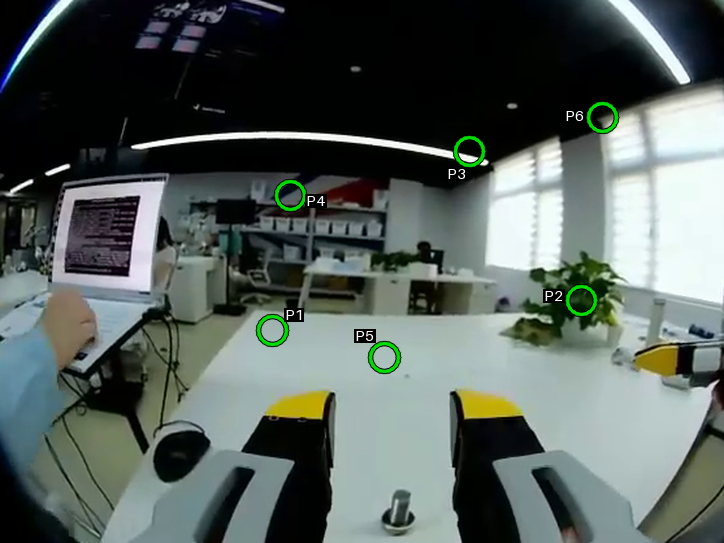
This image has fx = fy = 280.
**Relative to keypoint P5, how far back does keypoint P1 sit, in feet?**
Something like 0.5 feet.

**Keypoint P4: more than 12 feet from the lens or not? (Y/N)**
Y

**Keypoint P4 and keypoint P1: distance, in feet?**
Roughly 17.8 feet.

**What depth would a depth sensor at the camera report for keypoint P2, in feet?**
2.3 feet.

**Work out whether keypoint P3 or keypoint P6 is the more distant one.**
Keypoint P3 is the farther one.

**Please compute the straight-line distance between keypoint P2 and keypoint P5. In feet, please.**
I get 2.3 feet.

